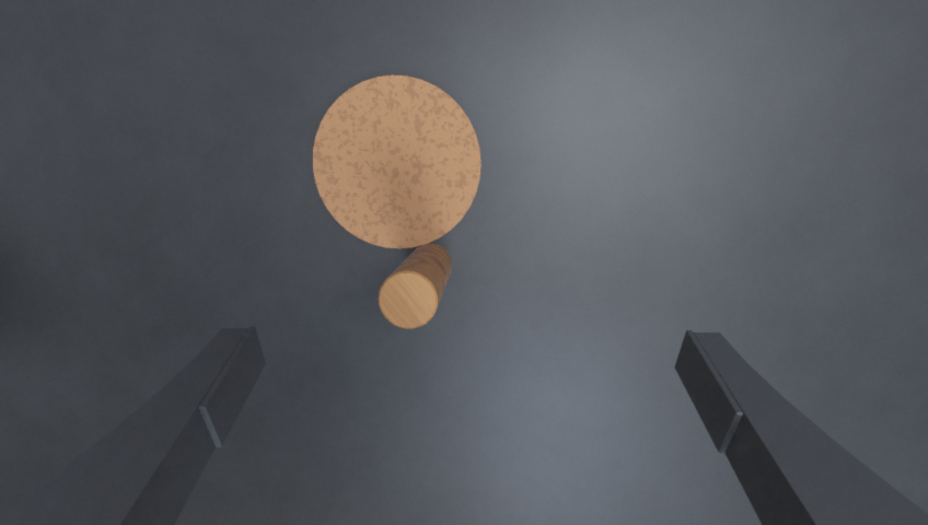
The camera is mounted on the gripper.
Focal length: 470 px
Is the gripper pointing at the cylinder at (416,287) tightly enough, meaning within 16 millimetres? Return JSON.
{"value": false}
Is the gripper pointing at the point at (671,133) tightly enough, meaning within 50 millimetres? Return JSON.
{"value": false}
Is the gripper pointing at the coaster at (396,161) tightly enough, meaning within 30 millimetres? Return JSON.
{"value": false}
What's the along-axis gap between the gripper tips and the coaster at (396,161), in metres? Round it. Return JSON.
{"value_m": 0.16}
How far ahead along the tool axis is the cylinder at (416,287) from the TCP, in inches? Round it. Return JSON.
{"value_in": 3}
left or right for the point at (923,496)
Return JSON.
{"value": "right"}
